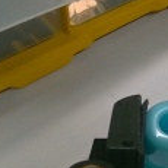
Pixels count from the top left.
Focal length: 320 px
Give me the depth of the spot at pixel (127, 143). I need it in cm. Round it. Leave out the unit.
8
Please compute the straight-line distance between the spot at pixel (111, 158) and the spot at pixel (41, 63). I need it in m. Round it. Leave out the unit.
0.21
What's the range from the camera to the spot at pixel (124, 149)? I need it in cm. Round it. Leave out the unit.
7
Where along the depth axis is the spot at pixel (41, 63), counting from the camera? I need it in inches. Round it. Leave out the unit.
11
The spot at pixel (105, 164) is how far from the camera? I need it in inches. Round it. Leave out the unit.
3
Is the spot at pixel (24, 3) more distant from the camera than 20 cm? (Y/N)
N
